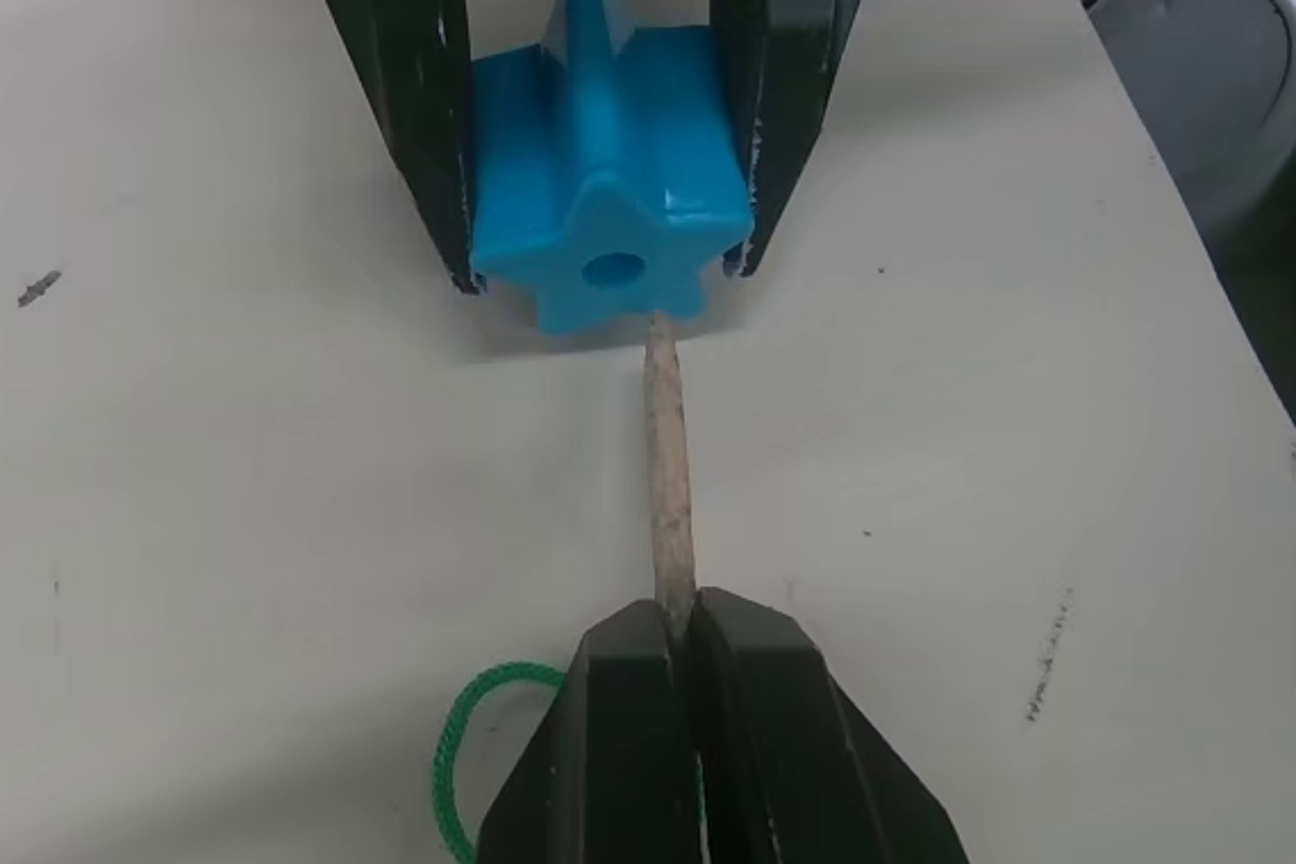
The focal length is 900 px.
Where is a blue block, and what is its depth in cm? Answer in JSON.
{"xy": [612, 192], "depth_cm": 9.9}
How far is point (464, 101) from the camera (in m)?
0.103
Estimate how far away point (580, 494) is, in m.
0.125
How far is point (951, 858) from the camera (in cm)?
6.4
